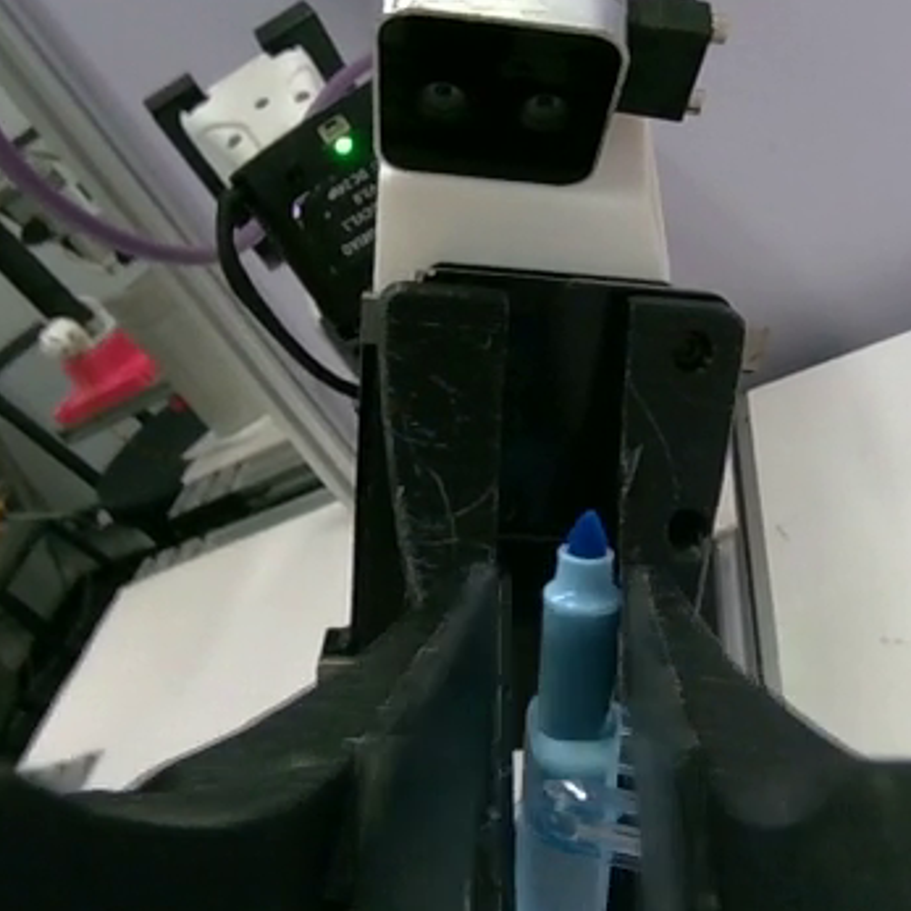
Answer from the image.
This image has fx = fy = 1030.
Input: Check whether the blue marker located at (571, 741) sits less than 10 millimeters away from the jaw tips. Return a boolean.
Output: False
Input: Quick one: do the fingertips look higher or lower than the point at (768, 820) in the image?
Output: Higher
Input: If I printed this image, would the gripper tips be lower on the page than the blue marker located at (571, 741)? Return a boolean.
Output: False
